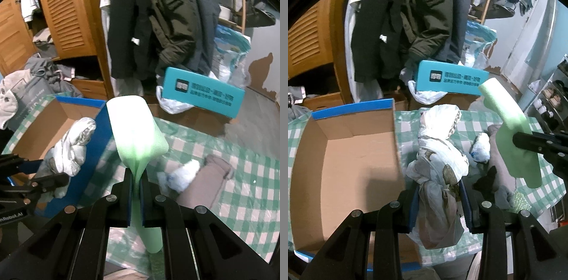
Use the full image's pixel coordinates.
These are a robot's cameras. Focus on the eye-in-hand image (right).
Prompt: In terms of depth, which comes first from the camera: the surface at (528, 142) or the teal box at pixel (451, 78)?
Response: the surface at (528, 142)

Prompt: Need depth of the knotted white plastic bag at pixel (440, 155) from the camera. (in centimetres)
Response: 10.8 cm

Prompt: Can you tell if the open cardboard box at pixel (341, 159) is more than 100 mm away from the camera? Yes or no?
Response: yes

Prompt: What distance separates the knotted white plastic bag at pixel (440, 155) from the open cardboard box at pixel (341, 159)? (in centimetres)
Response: 29.8 cm

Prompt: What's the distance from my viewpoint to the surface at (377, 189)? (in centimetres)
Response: 26.2 cm

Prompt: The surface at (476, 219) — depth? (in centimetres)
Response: 6.5 cm

